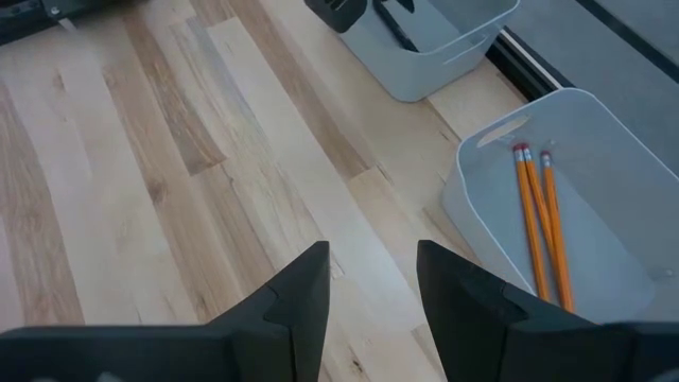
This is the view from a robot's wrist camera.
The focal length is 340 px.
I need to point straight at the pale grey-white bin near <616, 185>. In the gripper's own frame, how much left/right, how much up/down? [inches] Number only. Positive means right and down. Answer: (9.0, 1.6)
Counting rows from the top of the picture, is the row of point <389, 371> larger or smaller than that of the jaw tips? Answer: larger
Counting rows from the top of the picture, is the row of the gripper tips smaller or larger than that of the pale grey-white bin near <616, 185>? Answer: larger
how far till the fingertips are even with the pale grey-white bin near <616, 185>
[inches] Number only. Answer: 7.3
